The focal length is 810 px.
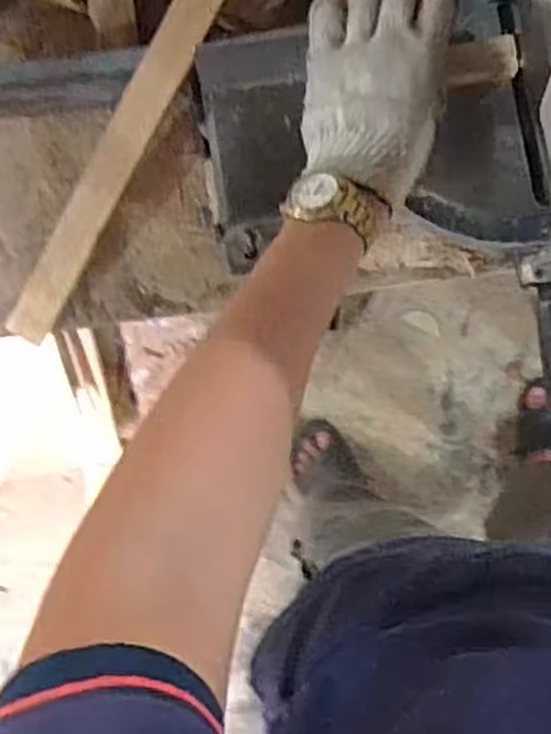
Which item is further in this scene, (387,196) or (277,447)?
(387,196)

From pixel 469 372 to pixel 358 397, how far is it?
189 mm

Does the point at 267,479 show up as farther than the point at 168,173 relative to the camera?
No

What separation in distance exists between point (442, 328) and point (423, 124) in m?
0.904

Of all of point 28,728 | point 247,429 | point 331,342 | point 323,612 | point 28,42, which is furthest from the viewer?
point 331,342

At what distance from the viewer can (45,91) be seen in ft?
1.881

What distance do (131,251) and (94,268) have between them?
0.031 meters

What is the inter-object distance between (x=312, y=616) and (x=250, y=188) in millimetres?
293

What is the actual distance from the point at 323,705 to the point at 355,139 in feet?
1.016

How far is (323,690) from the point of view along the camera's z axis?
43.8cm

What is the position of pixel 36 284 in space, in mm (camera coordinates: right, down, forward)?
(-176, -62, 603)

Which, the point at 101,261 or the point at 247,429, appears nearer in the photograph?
the point at 247,429

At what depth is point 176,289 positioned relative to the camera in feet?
2.020

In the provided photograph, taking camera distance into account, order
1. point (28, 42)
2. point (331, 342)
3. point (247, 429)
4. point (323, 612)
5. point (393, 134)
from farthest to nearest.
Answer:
point (331, 342) > point (28, 42) > point (323, 612) > point (393, 134) > point (247, 429)

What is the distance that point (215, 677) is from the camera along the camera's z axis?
32.9 cm

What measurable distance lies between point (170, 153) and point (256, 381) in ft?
0.998

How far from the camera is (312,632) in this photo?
0.511 meters

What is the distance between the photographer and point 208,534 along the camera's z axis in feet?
1.147

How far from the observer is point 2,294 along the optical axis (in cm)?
61.3

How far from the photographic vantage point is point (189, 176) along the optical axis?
611 millimetres

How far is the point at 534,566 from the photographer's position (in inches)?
19.64

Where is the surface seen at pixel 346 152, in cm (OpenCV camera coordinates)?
(4.3, -12.8, 47.3)

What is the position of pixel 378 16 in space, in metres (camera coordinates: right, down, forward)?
(0.062, -0.209, 0.468)
